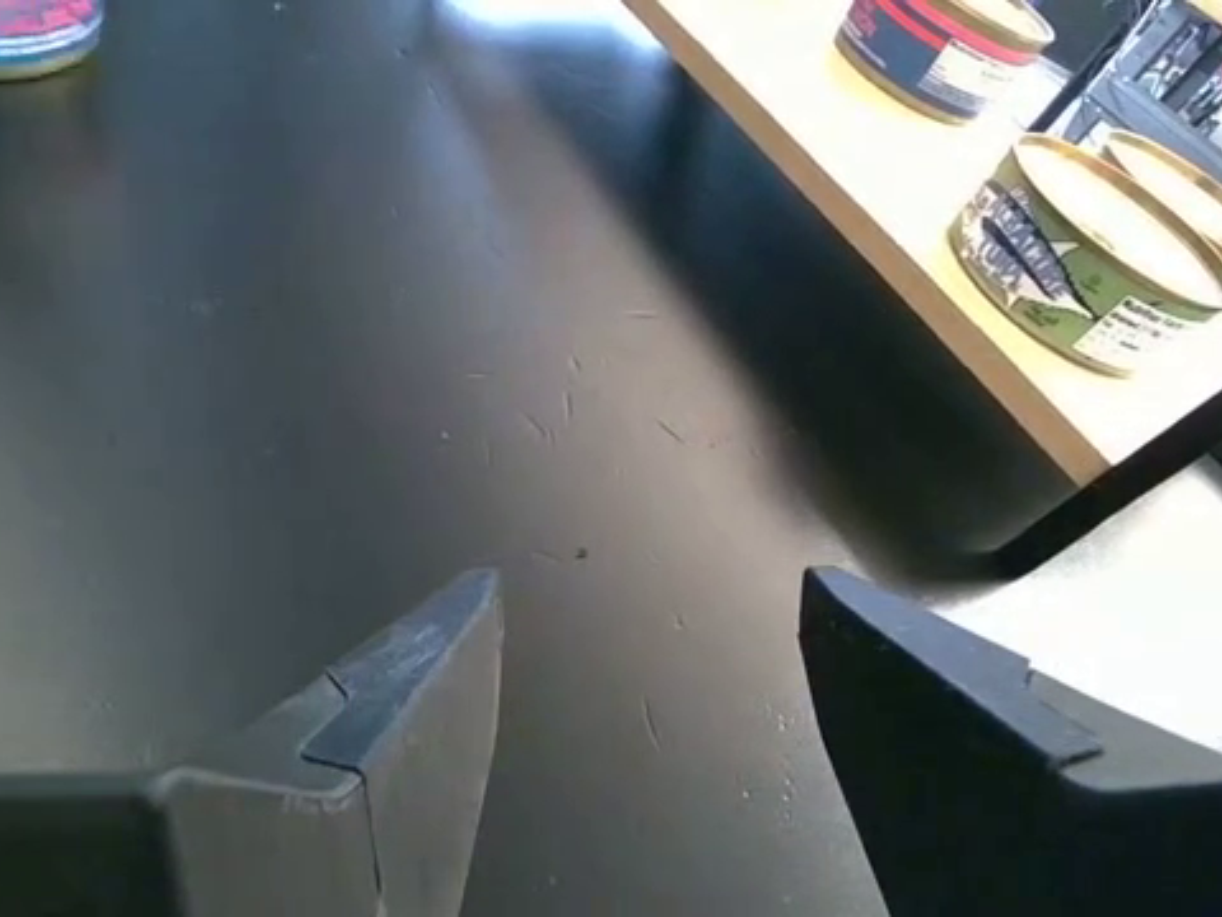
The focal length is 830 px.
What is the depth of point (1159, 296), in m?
0.24
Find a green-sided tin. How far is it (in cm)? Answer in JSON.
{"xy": [1088, 263], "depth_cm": 24.2}
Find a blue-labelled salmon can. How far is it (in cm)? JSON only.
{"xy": [940, 49], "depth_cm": 33.8}
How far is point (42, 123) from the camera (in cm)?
21.4
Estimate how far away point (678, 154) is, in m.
0.35
